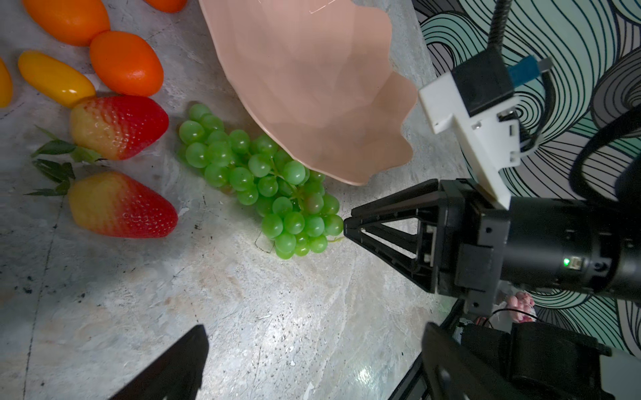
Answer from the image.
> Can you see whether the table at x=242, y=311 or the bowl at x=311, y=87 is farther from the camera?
The bowl
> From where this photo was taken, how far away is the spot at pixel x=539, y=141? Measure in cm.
44 cm
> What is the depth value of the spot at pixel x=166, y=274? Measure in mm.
178 mm
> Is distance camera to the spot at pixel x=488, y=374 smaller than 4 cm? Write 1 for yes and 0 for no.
0
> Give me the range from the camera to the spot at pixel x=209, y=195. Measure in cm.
20 cm
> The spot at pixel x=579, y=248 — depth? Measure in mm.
128 mm
